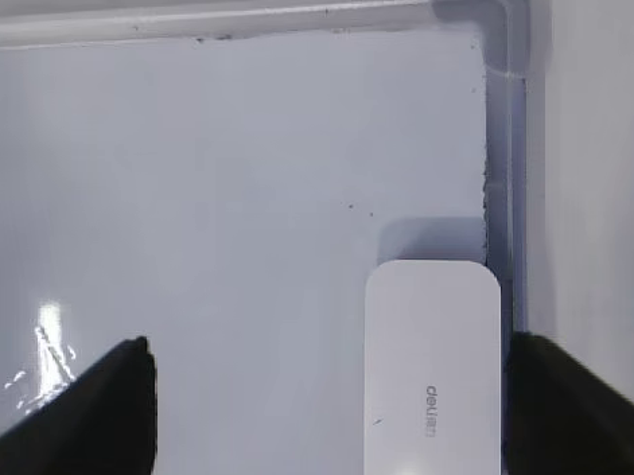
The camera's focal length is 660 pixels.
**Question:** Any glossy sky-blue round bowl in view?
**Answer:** No

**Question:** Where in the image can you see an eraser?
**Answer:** column 432, row 401

